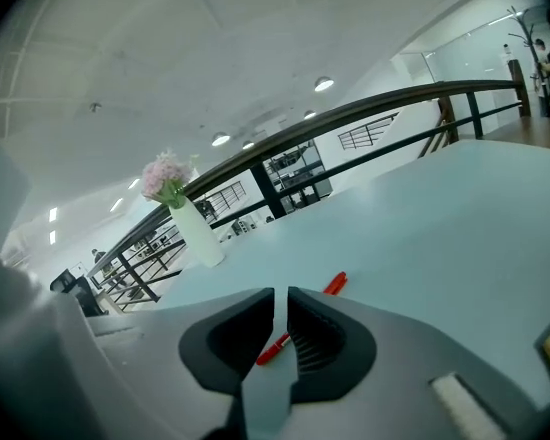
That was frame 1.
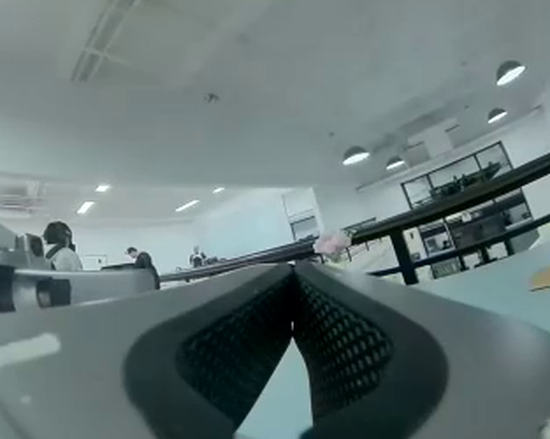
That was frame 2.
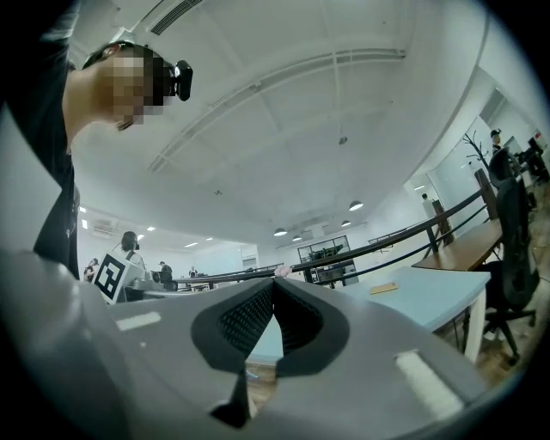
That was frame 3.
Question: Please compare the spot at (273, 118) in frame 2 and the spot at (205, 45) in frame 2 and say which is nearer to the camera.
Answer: spot at (205, 45) in frame 2

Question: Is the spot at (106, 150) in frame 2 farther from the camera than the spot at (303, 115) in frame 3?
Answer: Yes.

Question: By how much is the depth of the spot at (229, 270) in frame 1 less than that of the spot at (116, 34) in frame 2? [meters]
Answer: 1.89

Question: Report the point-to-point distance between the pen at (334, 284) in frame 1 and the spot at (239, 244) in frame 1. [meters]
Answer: 0.34

